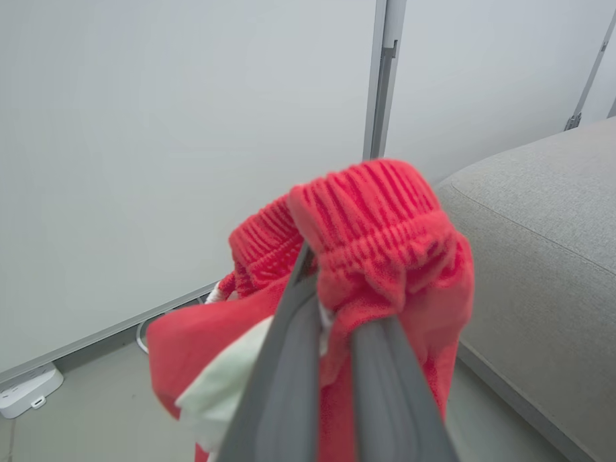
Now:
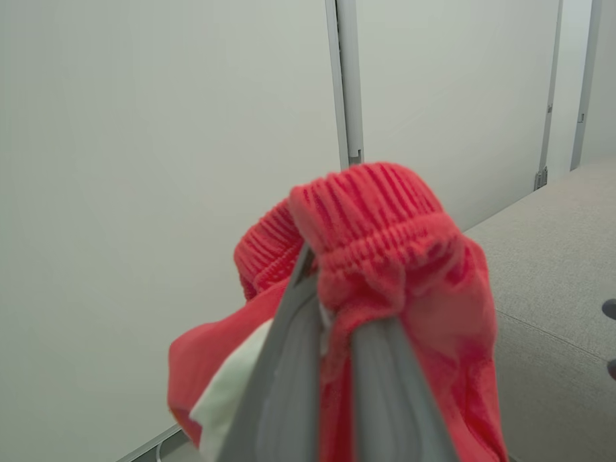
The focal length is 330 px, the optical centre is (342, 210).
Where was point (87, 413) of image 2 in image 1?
[62, 294]
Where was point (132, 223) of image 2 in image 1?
[117, 81]
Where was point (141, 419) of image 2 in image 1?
[122, 307]
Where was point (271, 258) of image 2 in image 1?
moved
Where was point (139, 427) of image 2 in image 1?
[120, 315]
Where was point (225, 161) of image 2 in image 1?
[235, 24]
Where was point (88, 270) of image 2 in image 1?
[62, 130]
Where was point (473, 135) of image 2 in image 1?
[516, 60]
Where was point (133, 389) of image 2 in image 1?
[115, 276]
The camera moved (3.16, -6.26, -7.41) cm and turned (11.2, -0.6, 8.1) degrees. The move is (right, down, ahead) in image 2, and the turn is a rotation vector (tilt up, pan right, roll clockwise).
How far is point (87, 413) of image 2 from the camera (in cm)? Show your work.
Match in image 1: (62, 294)
Lens distortion: too large to triangulate
Estimated depth ≈ 53.8 cm
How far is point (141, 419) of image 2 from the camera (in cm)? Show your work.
Match in image 1: (122, 307)
Lens distortion: too large to triangulate
Estimated depth ≈ 60.1 cm
